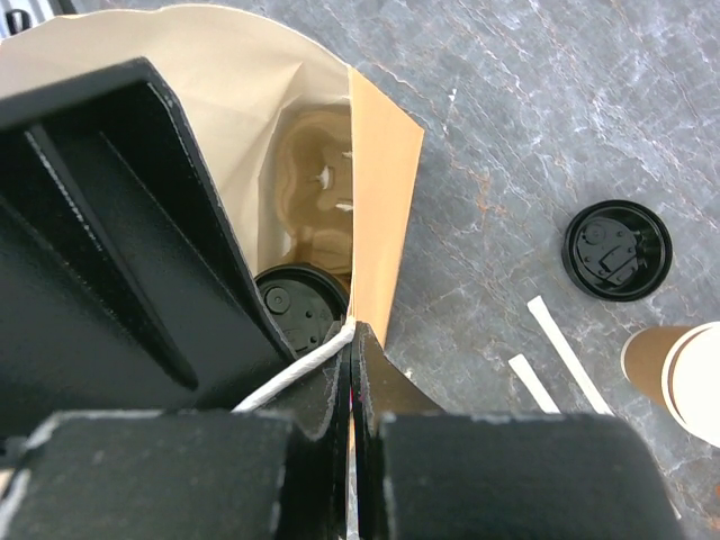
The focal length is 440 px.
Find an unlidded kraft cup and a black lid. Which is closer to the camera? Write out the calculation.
Unlidded kraft cup: pixel (671, 362), depth ≈ 31.6 cm
Black lid: pixel (619, 246), depth ≈ 39.7 cm
Compare the depths: 31.6 < 39.7
Closer to the camera: unlidded kraft cup
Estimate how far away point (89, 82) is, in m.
0.066
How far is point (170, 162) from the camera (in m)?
0.080
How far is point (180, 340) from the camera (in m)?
0.085
